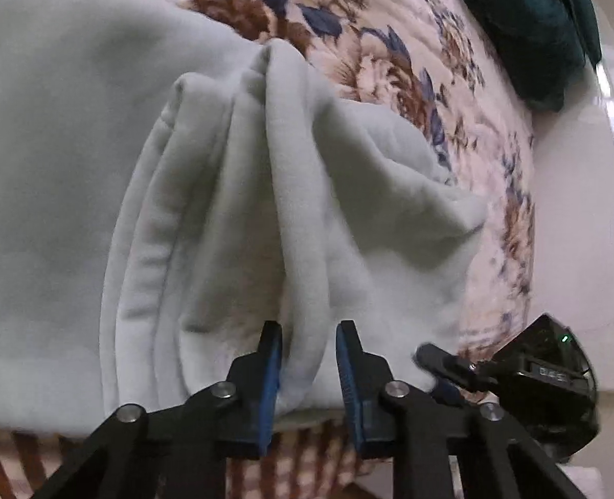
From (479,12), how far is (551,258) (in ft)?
2.225

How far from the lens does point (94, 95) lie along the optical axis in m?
0.101

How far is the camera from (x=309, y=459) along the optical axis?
9.82 inches

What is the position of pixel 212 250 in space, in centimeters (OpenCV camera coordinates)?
(-4.1, 0.0, 13.4)

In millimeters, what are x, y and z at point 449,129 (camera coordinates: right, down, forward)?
(197, -166, 381)

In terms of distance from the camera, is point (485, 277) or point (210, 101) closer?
point (210, 101)

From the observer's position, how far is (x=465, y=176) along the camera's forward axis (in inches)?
16.03

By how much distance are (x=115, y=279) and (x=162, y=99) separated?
3.38 inches

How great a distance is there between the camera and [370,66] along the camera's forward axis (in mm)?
286

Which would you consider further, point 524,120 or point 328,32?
point 524,120

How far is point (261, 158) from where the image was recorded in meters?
0.129

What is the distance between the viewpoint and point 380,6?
303 mm

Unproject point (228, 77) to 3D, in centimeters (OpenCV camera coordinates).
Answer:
(-3.8, -8.4, 13.5)

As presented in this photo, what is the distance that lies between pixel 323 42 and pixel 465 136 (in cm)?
27.7

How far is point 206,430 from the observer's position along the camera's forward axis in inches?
2.59

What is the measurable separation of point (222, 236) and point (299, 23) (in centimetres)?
22.4

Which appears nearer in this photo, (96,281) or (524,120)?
(96,281)

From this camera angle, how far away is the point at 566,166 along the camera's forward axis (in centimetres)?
67.9

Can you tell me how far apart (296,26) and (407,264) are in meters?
0.227

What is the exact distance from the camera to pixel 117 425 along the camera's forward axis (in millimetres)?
63

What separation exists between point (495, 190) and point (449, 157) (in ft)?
0.594

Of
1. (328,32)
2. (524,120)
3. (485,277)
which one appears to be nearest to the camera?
(328,32)

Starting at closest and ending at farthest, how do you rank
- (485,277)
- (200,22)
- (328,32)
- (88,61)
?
(88,61)
(200,22)
(328,32)
(485,277)
